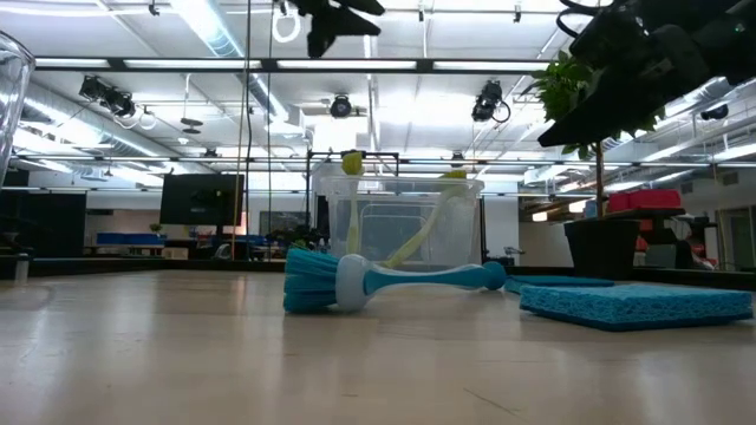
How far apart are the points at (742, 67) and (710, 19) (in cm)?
5.9
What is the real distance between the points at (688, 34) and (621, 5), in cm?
7.8
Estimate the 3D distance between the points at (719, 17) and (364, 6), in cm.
35.9
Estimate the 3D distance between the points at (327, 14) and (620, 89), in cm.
35.9
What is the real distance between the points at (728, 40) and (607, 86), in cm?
12.0
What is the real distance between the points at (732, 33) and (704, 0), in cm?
4.8
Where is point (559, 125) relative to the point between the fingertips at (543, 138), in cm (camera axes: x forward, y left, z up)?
-1.4, -0.9, 1.0
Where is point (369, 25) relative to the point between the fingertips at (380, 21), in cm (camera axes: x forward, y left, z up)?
1.4, 1.5, 0.3
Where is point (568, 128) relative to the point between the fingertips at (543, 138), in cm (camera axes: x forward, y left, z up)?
-1.6, -1.7, 0.7
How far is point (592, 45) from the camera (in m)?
0.39
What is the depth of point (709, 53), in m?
0.36
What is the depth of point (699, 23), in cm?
37.4
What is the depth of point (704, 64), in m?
0.29
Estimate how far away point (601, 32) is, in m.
0.37
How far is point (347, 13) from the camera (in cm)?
50.6
